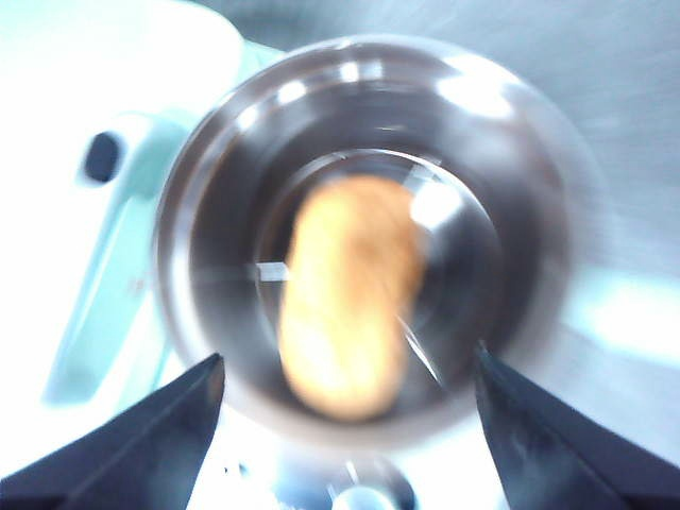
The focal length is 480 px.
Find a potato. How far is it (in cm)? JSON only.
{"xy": [355, 262], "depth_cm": 17.2}
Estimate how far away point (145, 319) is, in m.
0.234
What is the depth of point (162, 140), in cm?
20.6
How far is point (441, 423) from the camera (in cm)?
17.1
